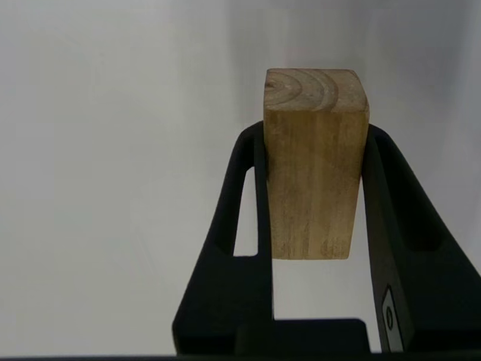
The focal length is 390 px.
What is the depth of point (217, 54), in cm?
15.4
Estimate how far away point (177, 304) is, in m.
0.247
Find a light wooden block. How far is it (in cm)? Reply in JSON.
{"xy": [314, 170], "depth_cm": 11.2}
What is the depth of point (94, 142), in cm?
18.0
